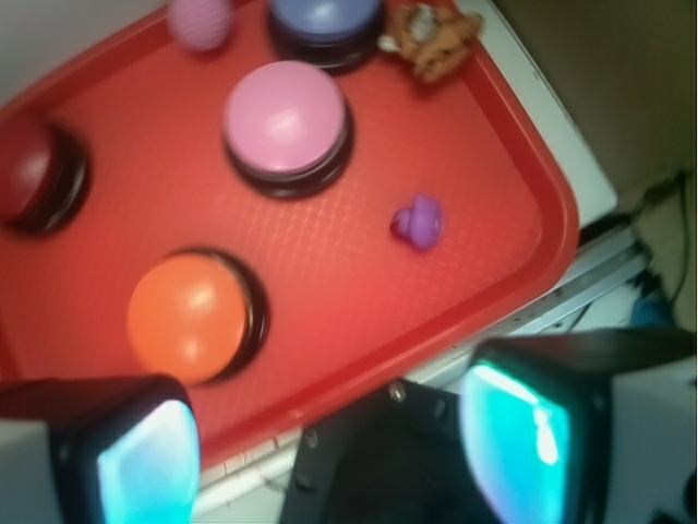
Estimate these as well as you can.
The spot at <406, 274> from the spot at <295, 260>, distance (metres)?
Estimated: 0.074m.
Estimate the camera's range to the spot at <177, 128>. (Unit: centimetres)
24.9cm.
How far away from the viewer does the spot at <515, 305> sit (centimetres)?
That's 22.1cm.
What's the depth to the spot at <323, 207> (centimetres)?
It's roughly 24.3cm from the lens.
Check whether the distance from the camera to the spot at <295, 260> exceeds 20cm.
yes
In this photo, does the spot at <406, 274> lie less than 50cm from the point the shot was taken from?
yes
